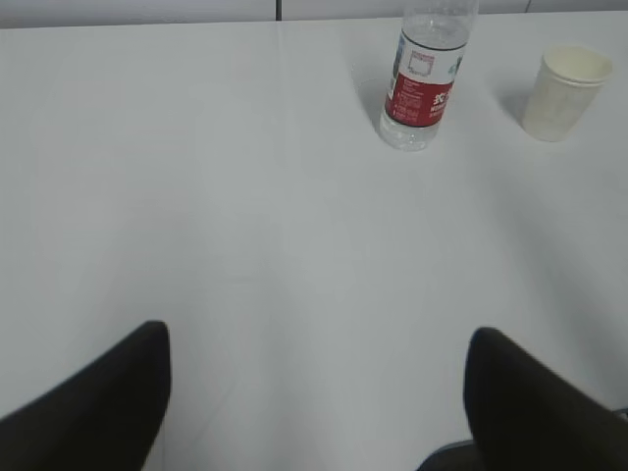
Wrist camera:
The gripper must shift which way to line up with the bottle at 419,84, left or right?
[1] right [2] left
1
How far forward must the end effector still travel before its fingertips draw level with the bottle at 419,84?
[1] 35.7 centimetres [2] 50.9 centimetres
1
